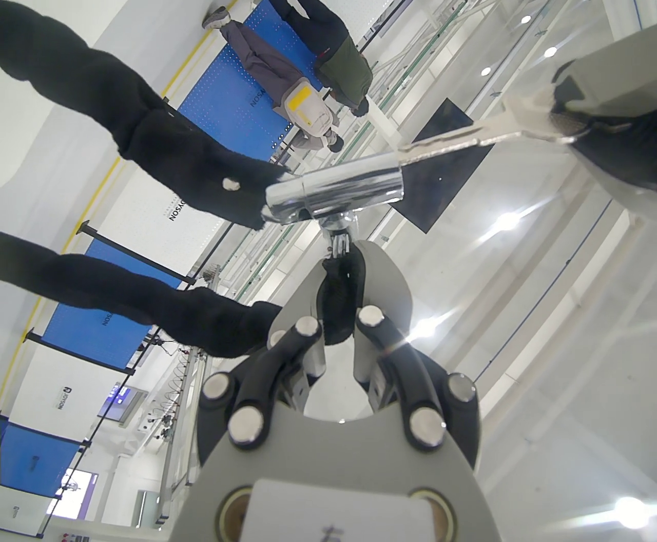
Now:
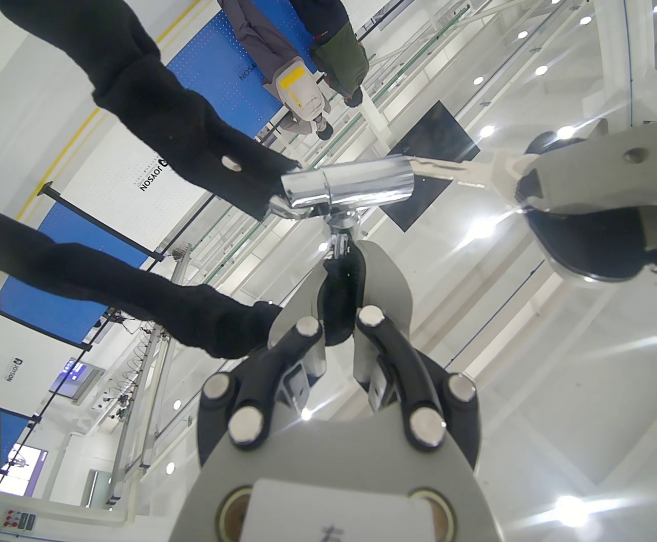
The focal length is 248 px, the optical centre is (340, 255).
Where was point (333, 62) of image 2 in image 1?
[338, 77]
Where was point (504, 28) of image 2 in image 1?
[506, 16]
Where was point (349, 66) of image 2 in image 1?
[353, 78]
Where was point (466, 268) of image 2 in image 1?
[496, 263]
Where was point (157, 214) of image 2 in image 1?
[185, 240]
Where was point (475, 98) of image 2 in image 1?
[484, 89]
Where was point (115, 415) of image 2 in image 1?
[159, 436]
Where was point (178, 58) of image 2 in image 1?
[193, 94]
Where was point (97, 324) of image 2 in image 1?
[140, 348]
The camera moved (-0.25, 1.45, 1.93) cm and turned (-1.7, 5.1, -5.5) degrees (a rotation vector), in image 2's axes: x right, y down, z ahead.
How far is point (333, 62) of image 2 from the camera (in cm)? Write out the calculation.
In image 1: (338, 77)
Lens distortion: small
Without the rotation = (338, 77) rotated by (1.7, -5.1, 5.5) degrees = (333, 65)
Shift in y = 65 - 62 = 3 px, too small to triangulate
Depth ~ 203.8 cm
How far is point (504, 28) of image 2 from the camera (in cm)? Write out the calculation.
In image 1: (506, 16)
Lens distortion: too large to triangulate
Depth ~ 412.6 cm
